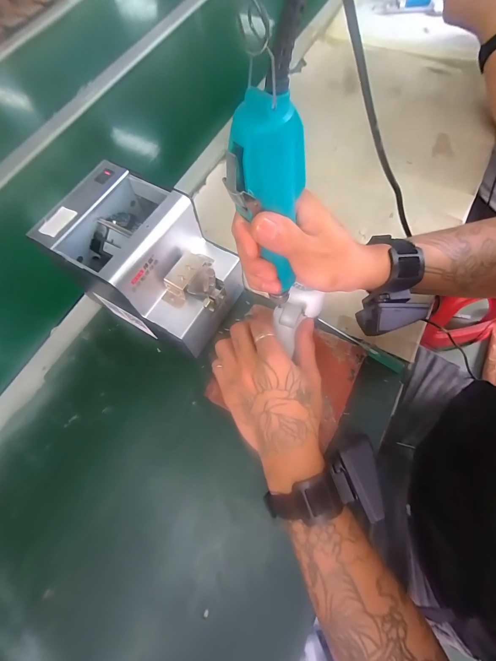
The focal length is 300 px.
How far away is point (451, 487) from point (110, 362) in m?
0.462

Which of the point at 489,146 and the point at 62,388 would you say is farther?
the point at 489,146

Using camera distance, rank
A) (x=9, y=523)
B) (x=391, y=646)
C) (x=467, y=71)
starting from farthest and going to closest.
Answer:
(x=467, y=71), (x=9, y=523), (x=391, y=646)

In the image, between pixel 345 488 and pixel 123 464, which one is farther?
pixel 123 464

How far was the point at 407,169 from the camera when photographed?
0.483 metres

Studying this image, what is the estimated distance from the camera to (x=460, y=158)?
0.491 meters

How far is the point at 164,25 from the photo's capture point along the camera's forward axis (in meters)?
1.150

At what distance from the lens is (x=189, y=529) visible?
31.9 centimetres

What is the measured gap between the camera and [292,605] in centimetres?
29.1

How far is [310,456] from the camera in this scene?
0.267m

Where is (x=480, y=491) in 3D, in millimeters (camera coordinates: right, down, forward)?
(281, 195, 365)

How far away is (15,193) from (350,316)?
4.307ft

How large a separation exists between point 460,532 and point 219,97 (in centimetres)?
189.4

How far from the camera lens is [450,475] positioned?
38.9 cm

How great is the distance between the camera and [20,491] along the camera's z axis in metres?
0.343

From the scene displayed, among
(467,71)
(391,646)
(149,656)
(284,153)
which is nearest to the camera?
(284,153)

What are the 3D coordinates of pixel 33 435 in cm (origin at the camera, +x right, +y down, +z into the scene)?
(-26.0, 12.8, 36.6)

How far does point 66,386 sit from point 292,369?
293 mm

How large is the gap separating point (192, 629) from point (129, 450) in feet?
0.597

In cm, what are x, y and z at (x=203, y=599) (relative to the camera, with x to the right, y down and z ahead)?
(-4.4, 26.5, 29.7)

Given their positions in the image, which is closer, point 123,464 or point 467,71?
point 123,464

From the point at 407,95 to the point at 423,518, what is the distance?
2.278ft

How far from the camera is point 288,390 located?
275 millimetres
